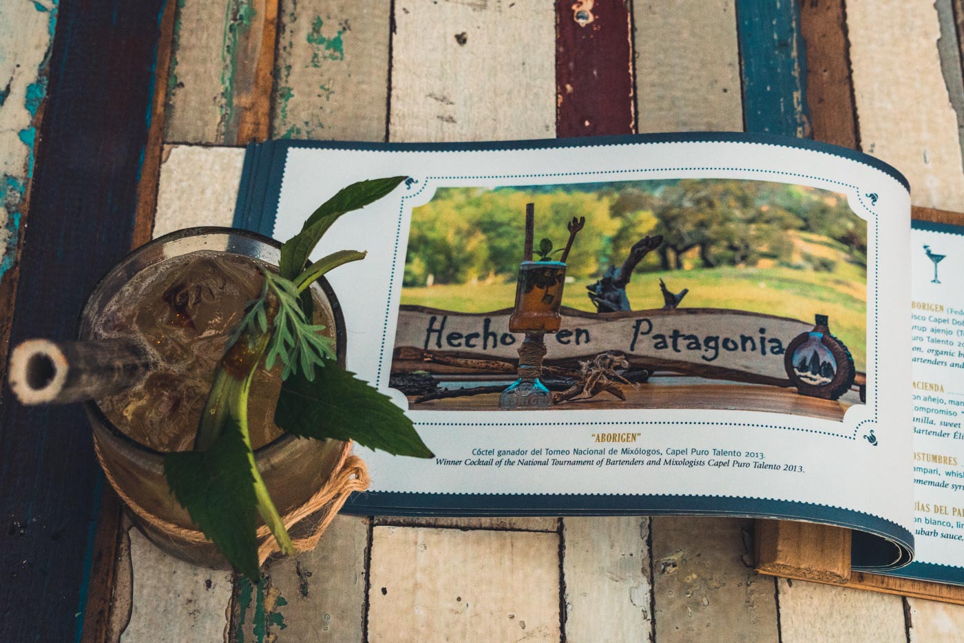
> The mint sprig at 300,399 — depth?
31.5 cm.
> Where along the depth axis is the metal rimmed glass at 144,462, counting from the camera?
31.3 cm.
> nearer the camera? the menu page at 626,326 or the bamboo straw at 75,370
The bamboo straw.
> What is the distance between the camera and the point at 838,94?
47.5 cm.
